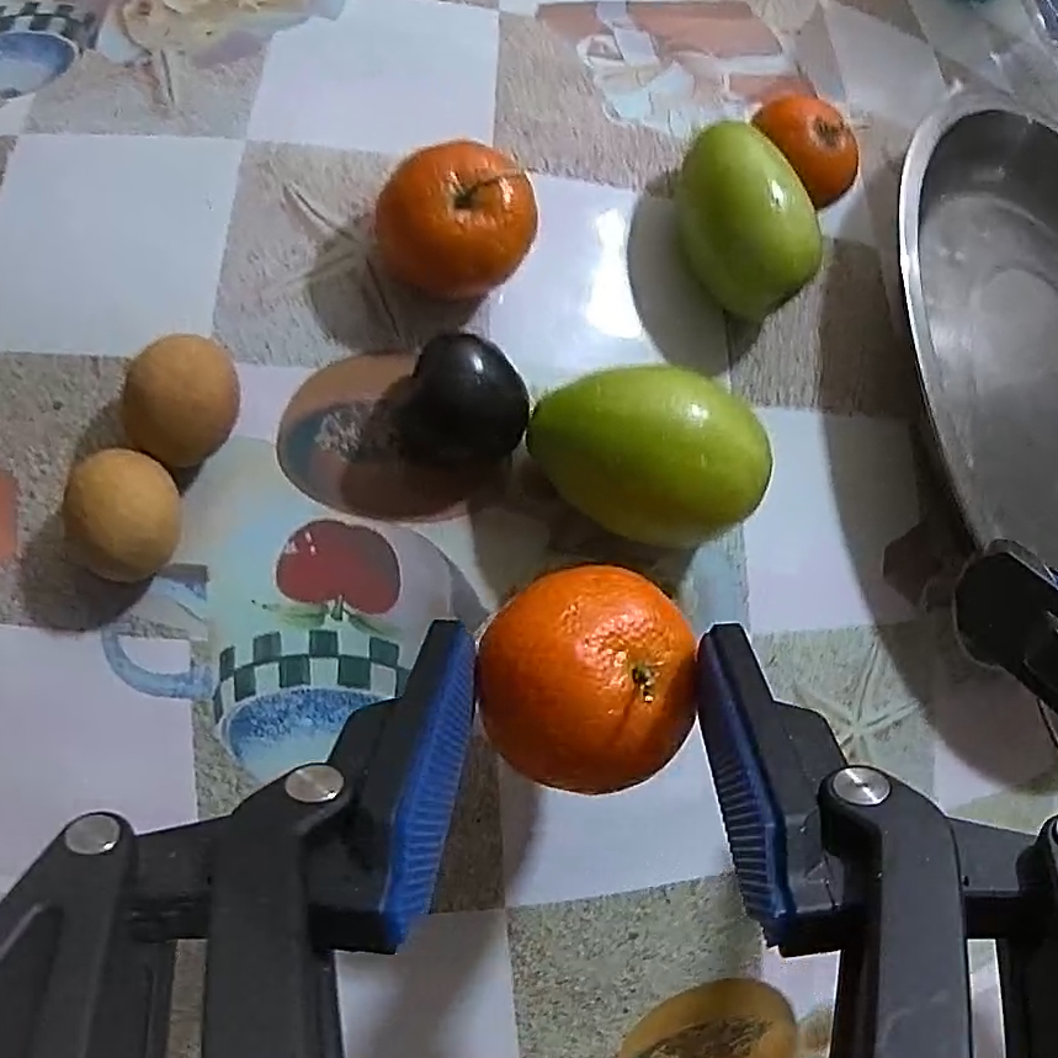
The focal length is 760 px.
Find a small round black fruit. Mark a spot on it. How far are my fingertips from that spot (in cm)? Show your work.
Where the fingertips would meet: at (575, 640), depth ≈ 13.1 cm
Small round black fruit: at (464, 405), depth ≈ 15.2 cm
Ahead = object depth - fingertip depth = 15.2 - 13.1 = 2.1 cm
Right of the fingertips ≈ -2.2 cm
Down from the fingertips ≈ -4.2 cm
Total distance = sqrt(ahead^2 + right^2 + down^2) = sqrt(2.1^2 + (-2.2)^2 + (-4.2)^2) = 5.2 cm
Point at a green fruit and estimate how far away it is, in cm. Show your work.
Location: (649, 450)
Opposite edges: (544, 397), (758, 504)
Size in the image = sqrt((758 - 544)^2 + (504 - 397)^2) = 239 px
Actual size ≈ 5.1 cm
Distance from the camera = focal length * actual size / size in the image = 760 * 5.1 / 239 = 16.2 cm
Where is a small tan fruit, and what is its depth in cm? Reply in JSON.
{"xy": [122, 506], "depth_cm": 12.1}
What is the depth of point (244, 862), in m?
0.06
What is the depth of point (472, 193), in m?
0.15
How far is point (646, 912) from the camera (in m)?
0.15
